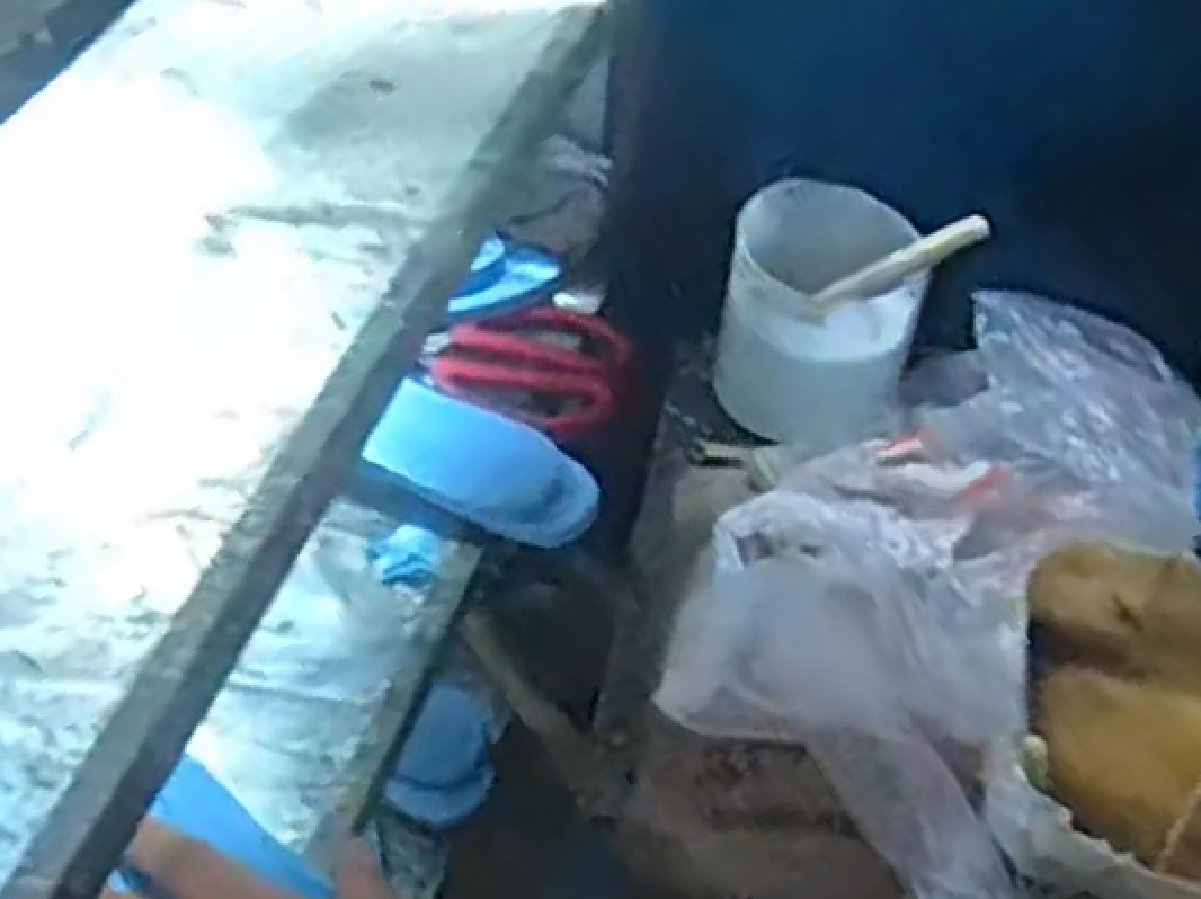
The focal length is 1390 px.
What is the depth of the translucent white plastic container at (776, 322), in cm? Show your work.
Opposite edges: (812, 180), (812, 455)
Actual size ≈ 13.5 cm
Size in the image = 455 − 180 = 275 px
Depth = focal length × actual size ÷ size in the image = 1390 × 13.5 ÷ 275 = 68.2 cm
